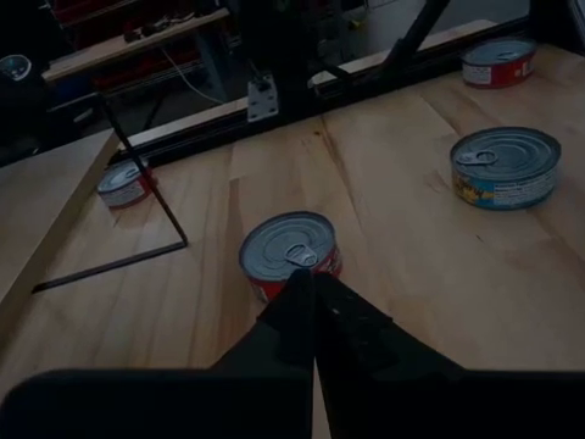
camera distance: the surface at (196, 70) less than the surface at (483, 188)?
No.
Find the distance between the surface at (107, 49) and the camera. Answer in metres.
2.796
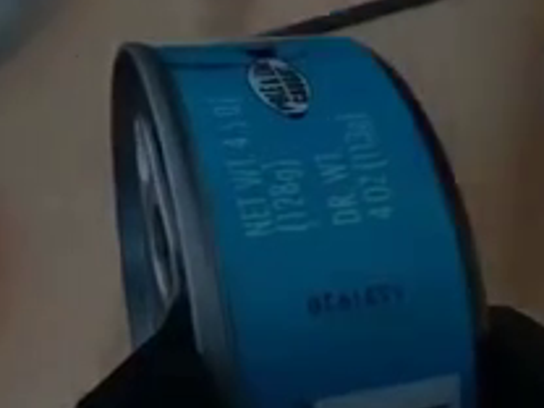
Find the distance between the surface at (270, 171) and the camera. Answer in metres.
0.090
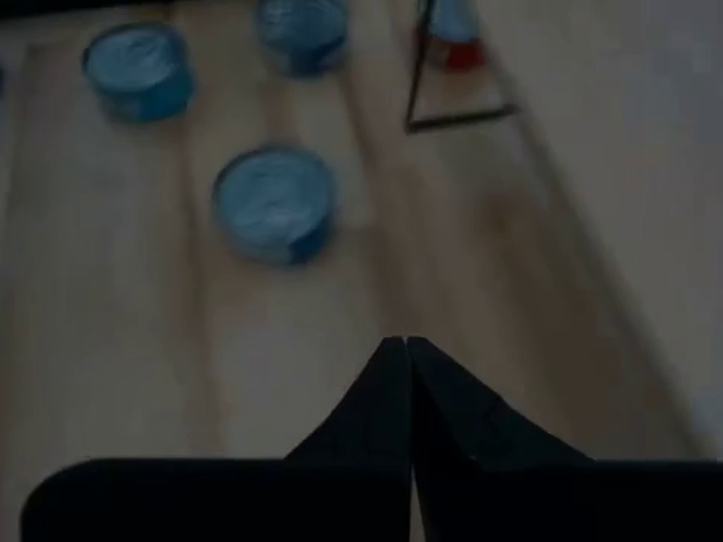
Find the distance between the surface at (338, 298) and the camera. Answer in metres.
0.350
